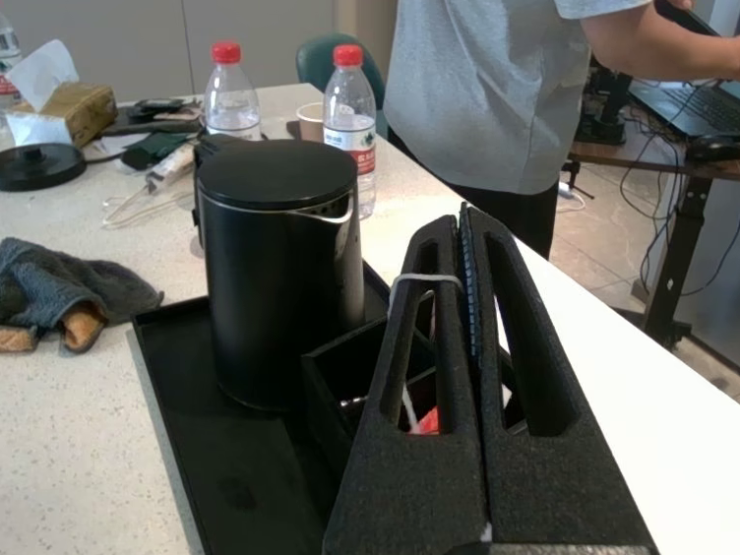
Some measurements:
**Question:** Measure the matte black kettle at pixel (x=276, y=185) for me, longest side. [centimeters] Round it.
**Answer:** about 21 cm

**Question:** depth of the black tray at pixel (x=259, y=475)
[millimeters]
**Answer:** about 460 mm

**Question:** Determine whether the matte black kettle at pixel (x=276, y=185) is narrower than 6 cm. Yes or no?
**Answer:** no

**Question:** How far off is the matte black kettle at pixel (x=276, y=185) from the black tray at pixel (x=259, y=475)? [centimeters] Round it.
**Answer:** about 21 cm

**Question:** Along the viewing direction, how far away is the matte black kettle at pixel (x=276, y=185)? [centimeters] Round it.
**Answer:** about 45 cm

